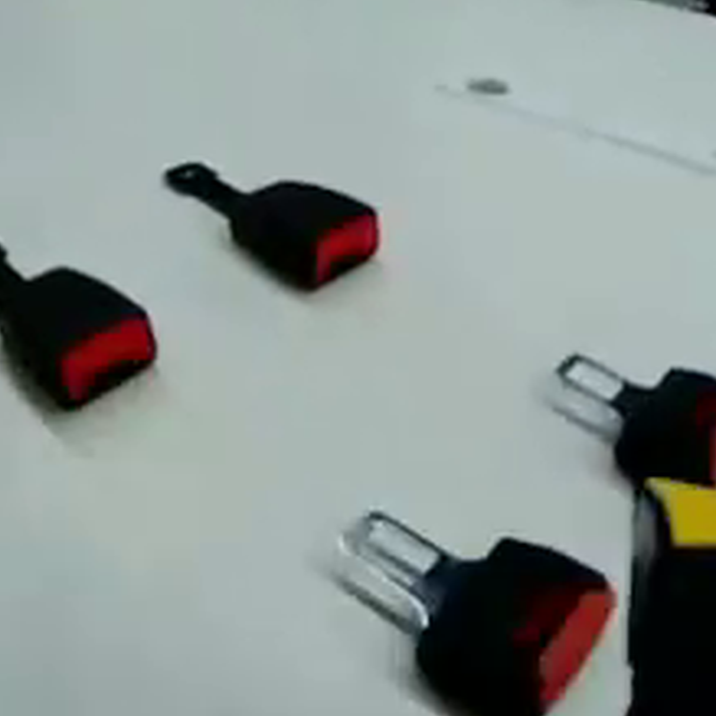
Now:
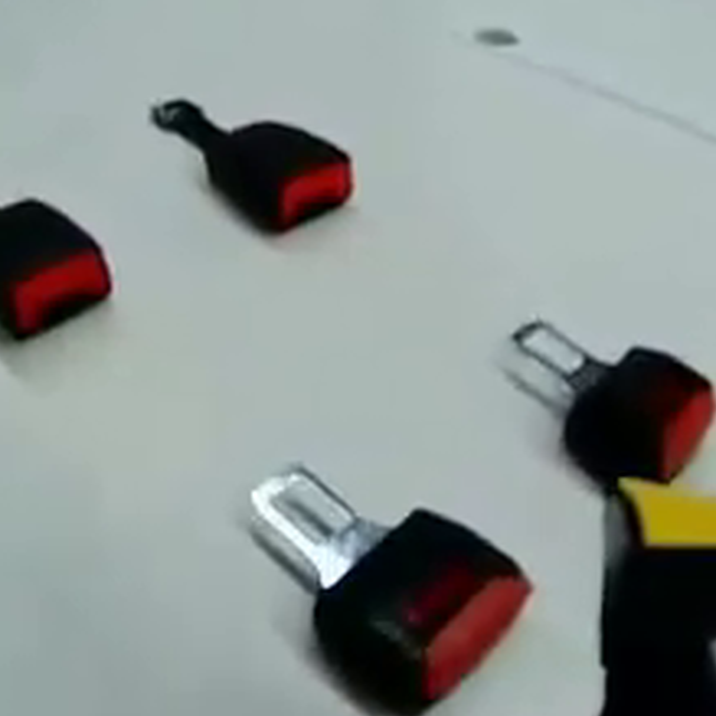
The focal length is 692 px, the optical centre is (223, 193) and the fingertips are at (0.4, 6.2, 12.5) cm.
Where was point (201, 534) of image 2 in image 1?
[280, 585]
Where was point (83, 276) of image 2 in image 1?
[130, 341]
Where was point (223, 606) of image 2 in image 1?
[311, 650]
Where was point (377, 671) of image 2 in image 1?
[482, 696]
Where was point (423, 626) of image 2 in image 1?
[526, 649]
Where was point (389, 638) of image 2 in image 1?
[493, 664]
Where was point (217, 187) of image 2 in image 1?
[242, 248]
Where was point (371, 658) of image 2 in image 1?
[475, 685]
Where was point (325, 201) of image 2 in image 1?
[354, 256]
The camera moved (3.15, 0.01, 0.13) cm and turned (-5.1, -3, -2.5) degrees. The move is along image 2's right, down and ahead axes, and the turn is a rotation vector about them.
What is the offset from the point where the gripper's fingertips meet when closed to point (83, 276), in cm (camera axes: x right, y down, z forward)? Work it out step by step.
Same point in image 1: (130, 341)
Lens distortion: small
With the camera's turn undone = (130, 341) rotated by (5.1, 3, 2.5) degrees = (163, 274)
Disparity in x = 163 - 83 = 80 px
Pixels from centre = 163 - 223 = -60 px
Depth = (focal length × move right - pixels from centre × move ahead) / disparity = (692 × 3.15 - (-60) × 0.13) / 80 = (2179.8 - (-7.8)) / 80 = 2187.6 / 80 = 27.3 cm
Right of the camera = (x - centre x) × depth / focal length = (83 - 223) × 27.3 / 692 = -5.5 cm
Down from the camera = (y - centre y) × depth / focal length = (276 - 193) × 27.3 / 692 = 3.3 cm
From the fingertips = (right, down, depth) - fingertips = (-5.5, 3.3, 27.3) - (0.4, 6.2, 12.5) = (-5.9, -2.9, 14.8) cm
Between the fingers? no
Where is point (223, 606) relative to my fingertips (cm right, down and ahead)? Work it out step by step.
Same point in image 1: (311, 650)
Lens distortion: too large to triangulate
Estimated depth ≈ 18.0 cm
Right of the camera ≈ 0.0 cm
Down from the camera ≈ 12.3 cm
From the fingertips = (right, down, depth) - fingertips = (0.0, 12.3, 18.0) - (0.4, 6.2, 12.5) = (-0.4, 6.1, 5.5) cm
Between the fingers? no
